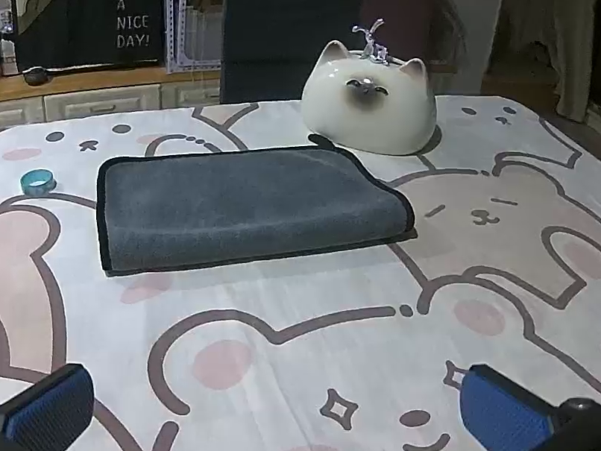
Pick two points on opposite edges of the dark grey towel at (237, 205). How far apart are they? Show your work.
Physical size ≈ 29.9 cm
Endpoints: (97, 218), (394, 191)
Apparent size = √((394 - 97)² + (218 - 191)²) = 298 px
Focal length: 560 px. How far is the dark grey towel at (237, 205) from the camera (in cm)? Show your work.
Depth = focal length × physical size / apparent size = 560 × 29.9 / 298 = 56.2 cm
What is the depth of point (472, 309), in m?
0.48
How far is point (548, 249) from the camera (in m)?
0.56
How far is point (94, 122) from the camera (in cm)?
70.9
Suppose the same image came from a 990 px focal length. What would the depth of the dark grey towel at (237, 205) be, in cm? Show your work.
Depth = focal length × physical size / apparent size = 990 × 29.9 / 298 = 99.3 cm
